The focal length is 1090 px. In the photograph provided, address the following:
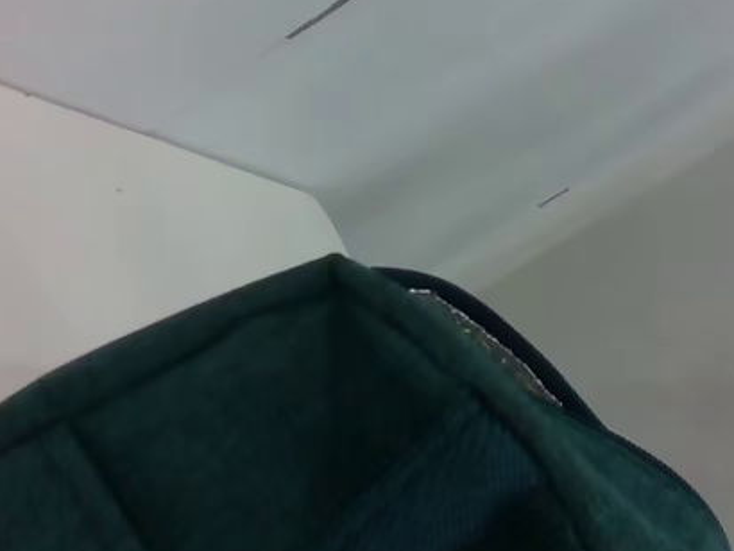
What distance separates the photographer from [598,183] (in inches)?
49.39

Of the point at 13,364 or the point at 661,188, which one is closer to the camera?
the point at 13,364

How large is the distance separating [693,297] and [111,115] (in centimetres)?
99.2

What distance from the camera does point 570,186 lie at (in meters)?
1.215

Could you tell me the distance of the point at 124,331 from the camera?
1.611 ft

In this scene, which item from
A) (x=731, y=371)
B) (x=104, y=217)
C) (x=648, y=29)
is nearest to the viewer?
(x=104, y=217)

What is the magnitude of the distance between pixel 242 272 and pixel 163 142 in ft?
0.294

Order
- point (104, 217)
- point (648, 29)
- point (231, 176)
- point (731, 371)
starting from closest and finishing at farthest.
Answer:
point (104, 217) < point (231, 176) < point (648, 29) < point (731, 371)

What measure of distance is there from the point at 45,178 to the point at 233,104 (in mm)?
166

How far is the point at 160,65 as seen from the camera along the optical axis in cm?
56.1

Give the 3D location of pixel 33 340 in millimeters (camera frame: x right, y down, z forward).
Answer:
(-127, 25, 426)

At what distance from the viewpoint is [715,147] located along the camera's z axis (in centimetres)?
136.4

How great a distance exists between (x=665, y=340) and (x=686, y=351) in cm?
3.0

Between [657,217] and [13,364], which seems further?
[657,217]

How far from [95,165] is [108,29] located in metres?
0.076

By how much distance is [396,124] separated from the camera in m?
0.796

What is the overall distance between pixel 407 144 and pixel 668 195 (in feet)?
2.164

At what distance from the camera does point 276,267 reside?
2.321 feet

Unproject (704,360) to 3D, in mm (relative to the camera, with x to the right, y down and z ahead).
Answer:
(436, 110, 1400)

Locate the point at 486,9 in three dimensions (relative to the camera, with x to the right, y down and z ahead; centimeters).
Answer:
(7.5, -16.8, 68.0)

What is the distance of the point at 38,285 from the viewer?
0.451 metres

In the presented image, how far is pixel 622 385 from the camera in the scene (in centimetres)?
142.9

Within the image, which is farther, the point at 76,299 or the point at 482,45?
the point at 482,45
